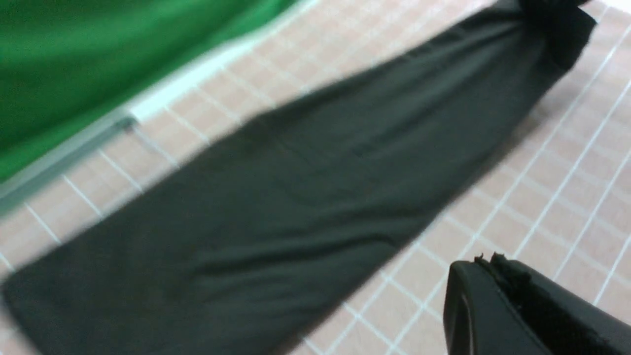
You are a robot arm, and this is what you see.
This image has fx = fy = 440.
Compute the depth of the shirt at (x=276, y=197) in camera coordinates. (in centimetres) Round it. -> Roughly 50 centimetres
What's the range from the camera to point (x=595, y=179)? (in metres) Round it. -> Roughly 0.51 metres
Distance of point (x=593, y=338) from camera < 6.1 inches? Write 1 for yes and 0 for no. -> 1
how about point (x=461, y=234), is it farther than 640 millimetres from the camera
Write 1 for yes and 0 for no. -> 0
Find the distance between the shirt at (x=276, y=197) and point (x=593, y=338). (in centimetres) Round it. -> Roughly 43 centimetres
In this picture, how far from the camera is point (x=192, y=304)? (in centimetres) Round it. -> Roughly 43 centimetres
